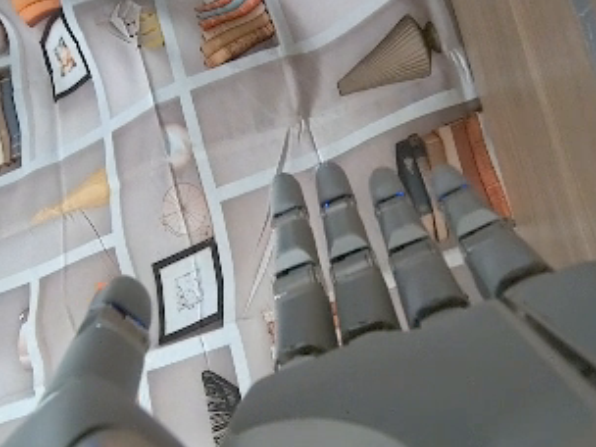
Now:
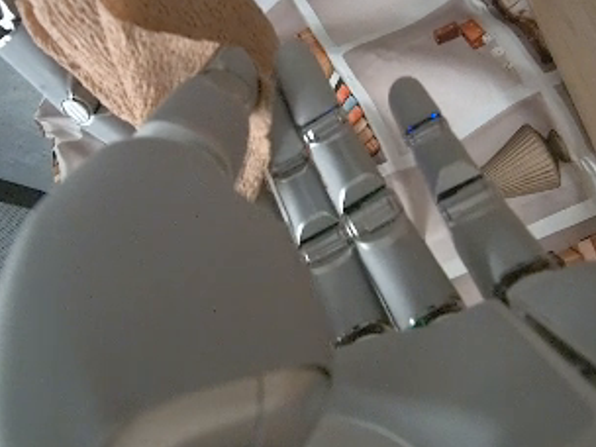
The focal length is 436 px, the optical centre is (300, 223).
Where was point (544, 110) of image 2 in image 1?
[424, 2]
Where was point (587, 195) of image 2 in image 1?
[452, 84]
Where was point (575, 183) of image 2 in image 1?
[443, 72]
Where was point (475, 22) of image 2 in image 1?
out of view
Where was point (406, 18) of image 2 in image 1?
out of view
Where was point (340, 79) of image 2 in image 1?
out of view
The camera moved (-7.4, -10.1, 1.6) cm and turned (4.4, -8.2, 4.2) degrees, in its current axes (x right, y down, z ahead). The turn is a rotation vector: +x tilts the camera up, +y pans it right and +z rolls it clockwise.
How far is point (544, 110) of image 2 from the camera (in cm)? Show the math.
Same point in image 1: (424, 2)
Lens distortion: small, but non-square pixels can throw off triangulation
Estimated depth ≈ 51.7 cm
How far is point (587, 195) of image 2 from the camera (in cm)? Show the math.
Same point in image 1: (452, 84)
Lens distortion: small, but non-square pixels can throw off triangulation
Estimated depth ≈ 48.9 cm
